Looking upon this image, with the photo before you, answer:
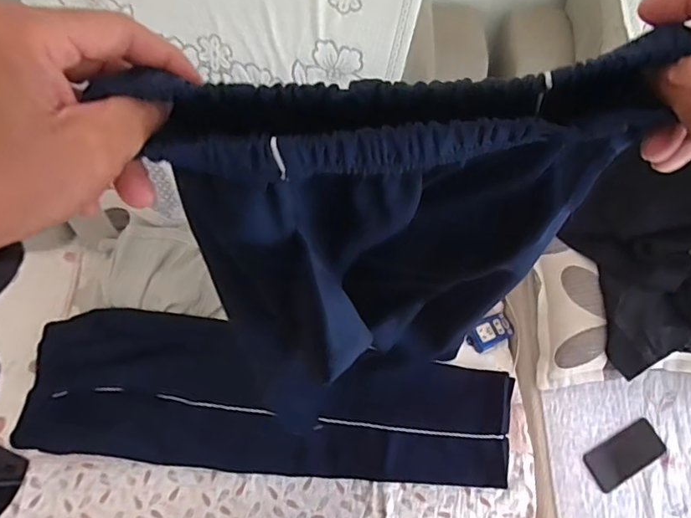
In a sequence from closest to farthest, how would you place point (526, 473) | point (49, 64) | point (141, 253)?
1. point (49, 64)
2. point (526, 473)
3. point (141, 253)

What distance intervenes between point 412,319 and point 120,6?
2.364 feet

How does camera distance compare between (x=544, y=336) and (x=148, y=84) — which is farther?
(x=544, y=336)

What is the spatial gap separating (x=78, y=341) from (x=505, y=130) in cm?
106.4

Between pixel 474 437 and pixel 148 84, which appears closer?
pixel 148 84

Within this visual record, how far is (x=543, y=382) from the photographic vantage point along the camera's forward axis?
3.214 ft

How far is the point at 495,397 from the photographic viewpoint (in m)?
0.953

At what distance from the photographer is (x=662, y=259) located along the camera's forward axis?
35.09 inches

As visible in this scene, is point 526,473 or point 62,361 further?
point 62,361

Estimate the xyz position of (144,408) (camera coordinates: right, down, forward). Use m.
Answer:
(-0.363, 0.277, 1.038)

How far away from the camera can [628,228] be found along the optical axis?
35.91 inches

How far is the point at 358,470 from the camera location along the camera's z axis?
3.221 feet

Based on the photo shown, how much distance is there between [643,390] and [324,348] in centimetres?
92.4

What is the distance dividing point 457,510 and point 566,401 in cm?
29.4

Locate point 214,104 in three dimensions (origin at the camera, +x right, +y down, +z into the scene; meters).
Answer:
(-0.055, -0.068, 0.232)

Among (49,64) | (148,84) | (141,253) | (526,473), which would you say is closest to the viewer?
(49,64)

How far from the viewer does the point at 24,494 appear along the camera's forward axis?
1.018 metres

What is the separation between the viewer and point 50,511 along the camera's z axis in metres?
1.007

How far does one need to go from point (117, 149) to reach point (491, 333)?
0.930 meters

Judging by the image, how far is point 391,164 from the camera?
0.250 meters

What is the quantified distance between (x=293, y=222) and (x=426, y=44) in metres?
0.722

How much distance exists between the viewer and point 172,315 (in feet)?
3.557

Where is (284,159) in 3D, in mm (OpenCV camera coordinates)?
(-27, -46, 243)
